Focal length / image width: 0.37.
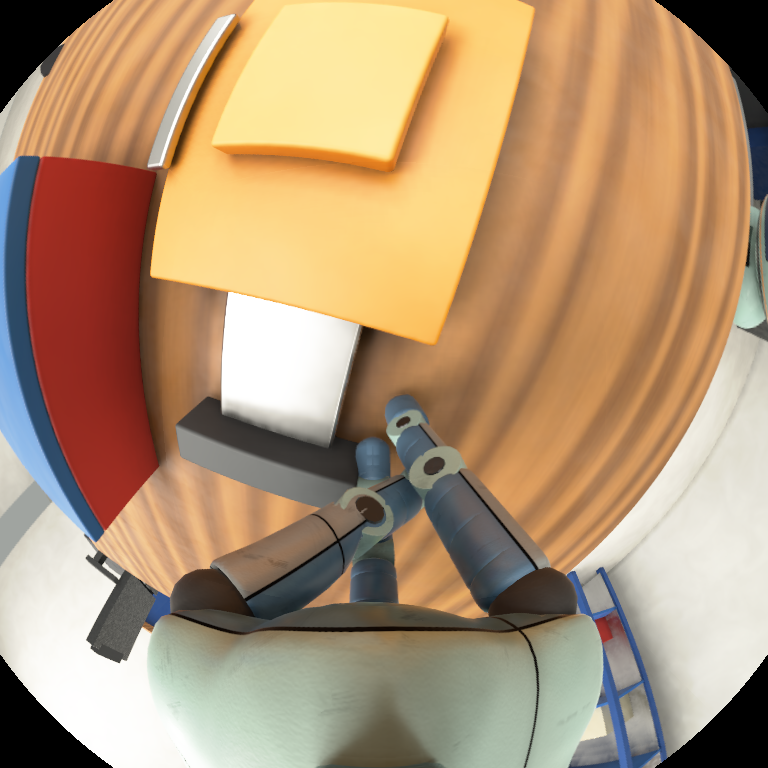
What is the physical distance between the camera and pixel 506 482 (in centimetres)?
16.7

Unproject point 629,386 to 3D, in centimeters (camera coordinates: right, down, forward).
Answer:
(15.9, 0.2, 13.5)

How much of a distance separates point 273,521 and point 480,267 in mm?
222

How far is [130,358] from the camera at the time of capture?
0.422 ft

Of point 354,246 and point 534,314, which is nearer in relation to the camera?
point 354,246

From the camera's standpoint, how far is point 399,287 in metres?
0.085

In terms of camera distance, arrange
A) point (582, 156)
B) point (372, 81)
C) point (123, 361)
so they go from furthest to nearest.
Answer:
point (123, 361), point (582, 156), point (372, 81)

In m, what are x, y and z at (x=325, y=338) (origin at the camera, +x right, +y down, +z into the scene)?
(-0.025, -0.020, 0.119)

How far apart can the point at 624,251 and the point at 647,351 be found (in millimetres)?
67

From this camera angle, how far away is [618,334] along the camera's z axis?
0.122 meters

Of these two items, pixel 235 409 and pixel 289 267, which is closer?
pixel 289 267

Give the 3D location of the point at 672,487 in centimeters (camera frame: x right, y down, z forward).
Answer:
(224.4, 80.5, 126.6)

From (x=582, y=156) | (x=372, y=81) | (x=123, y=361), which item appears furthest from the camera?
(x=123, y=361)

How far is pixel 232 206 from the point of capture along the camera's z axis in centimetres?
7.3

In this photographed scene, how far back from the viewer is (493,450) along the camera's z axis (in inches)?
6.15

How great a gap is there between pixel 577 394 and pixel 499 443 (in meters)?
0.056

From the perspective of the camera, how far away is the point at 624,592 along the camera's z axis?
4.696ft

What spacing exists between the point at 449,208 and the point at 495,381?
9.1cm

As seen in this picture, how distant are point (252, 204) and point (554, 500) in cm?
24.9

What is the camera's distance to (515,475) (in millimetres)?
164

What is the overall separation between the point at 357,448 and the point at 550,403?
0.111 meters

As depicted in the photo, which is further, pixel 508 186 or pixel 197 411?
pixel 197 411

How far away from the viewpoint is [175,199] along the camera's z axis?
70mm
